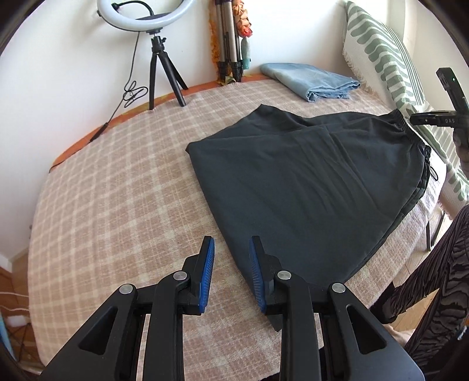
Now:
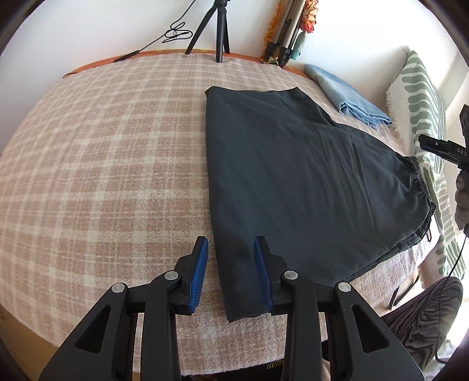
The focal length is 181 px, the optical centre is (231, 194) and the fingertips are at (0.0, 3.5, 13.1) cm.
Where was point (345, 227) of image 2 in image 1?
[347, 220]
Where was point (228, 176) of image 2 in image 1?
[237, 226]
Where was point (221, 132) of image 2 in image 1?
[215, 187]
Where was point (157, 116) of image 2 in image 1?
[156, 190]
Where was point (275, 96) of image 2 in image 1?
[246, 124]
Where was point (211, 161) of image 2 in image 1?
[218, 218]
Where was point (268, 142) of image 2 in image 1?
[256, 175]
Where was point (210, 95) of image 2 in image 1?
[191, 153]
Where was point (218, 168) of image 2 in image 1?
[225, 221]
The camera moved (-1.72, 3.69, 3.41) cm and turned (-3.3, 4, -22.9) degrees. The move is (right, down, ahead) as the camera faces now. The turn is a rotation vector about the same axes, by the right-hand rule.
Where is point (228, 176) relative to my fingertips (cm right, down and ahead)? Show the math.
In image 1: (237, 226)
Lens distortion: small
Corrected for the turn = (237, 226) rotated by (3.3, -4, 22.9) degrees = (214, 213)
Disparity in y = 213 - 176 = 37 px
Pixels from centre = 213 - 194 = 19 px
Depth = (focal length * move down - pixels from centre * move ahead) / disparity = (181 * 3.69 - 19 * 3.41) / 37 = (667.89 - 64.79) / 37 = 603.1 / 37 = 16.3 cm
Right of the camera = (x - centre x) * depth / focal length = (228 - 231) * 16.3 / 181 = -0.3 cm
Down from the camera = (y - centre y) * depth / focal length = (176 - 194) * 16.3 / 181 = -1.6 cm
Offset = (right, down, depth) - fingertips = (-0.3, -1.6, 16.3) - (0.0, 3.5, 13.1) = (-0.3, -5.1, 3.2) cm
Would closing now pinch that exact spot? no
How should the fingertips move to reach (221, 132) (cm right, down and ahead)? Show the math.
In image 1: (215, 187)
Lens distortion: too large to triangulate
Estimated depth ~ 18.6 cm
Right of the camera ~ -1.0 cm
Down from the camera ~ -6.7 cm
Offset = (right, down, depth) - fingertips = (-1.0, -6.7, 18.6) - (0.0, 3.5, 13.1) = (-1.0, -10.2, 5.5) cm
Would closing now pinch that exact spot? no
